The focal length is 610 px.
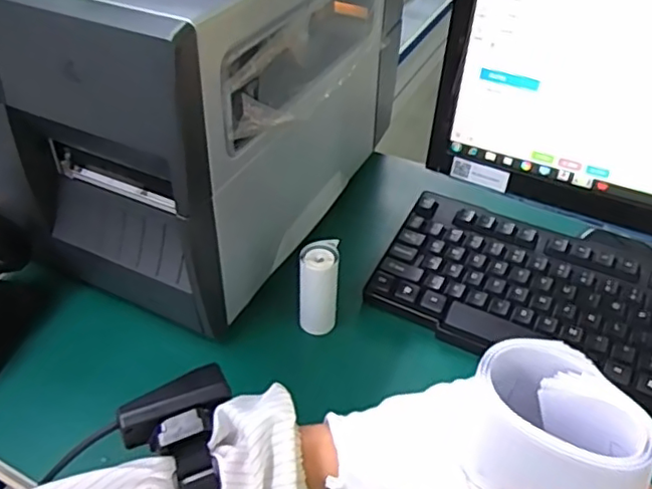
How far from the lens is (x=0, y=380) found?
0.542m

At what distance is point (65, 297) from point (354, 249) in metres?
0.305

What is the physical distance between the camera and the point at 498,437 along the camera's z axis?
0.346 metres

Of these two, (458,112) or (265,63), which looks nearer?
(265,63)

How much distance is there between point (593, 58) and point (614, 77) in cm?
2.2

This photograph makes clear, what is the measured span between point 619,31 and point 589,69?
0.036 metres

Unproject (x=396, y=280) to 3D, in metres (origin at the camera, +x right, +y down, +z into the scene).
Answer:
(0.064, 0.032, 0.566)

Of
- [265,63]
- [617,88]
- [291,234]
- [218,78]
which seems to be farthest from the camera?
[291,234]

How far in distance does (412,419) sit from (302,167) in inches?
10.44

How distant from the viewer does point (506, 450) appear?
0.344 m

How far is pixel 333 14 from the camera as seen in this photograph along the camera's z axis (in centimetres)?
67.8

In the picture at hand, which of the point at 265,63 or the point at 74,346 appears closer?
the point at 265,63

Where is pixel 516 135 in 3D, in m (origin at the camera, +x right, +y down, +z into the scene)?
(0.167, -0.097, 0.538)

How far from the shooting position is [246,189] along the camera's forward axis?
49.0cm

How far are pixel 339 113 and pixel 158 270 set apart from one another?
0.757ft

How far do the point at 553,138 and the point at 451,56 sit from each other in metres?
0.112

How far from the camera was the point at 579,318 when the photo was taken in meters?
0.522

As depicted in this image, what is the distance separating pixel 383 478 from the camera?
0.369m

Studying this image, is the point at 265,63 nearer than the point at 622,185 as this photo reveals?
Yes

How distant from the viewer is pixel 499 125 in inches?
21.32

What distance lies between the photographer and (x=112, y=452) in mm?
419

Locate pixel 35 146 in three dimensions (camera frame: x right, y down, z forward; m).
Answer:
(-0.248, -0.084, 0.509)

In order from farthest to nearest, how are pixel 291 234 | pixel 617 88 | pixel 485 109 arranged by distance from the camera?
1. pixel 291 234
2. pixel 485 109
3. pixel 617 88
